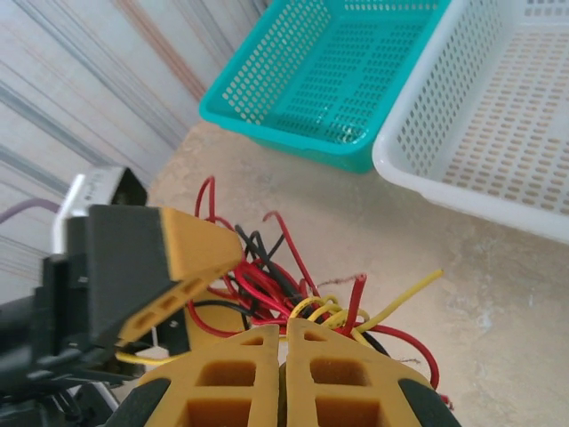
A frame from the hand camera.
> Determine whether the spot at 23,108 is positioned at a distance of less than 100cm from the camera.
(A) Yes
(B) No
(A) Yes
